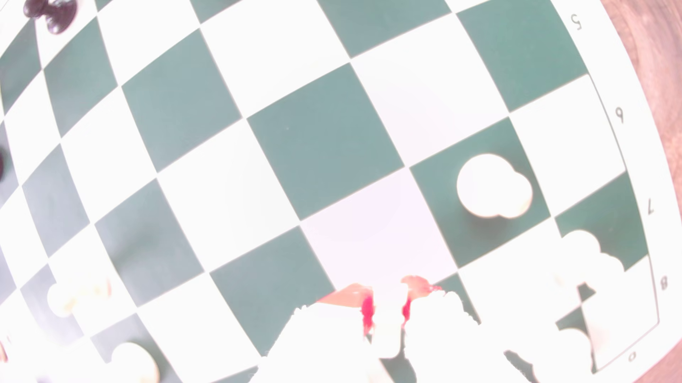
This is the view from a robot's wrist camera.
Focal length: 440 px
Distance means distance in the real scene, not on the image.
Measured point to point, pixel (312, 202) and pixel (218, 359) are 2.7 inches apart.
The z-distance from the camera to pixel (250, 219) is 5.4 inches.
In this image, the depth of pixel (575, 77) is roughly 5.0 inches.
Relative to the camera, pixel (102, 24) sits at a depth of 5.0 inches.
The range from the camera to pixel (51, 84) is 5.2 inches.
Between pixel (102, 24) and pixel (250, 219), the distance is 3.9 inches.
The actual distance between pixel (51, 84) and pixel (575, 77) is close to 8.0 inches.
The camera depth at pixel (218, 359) is 5.6 inches.
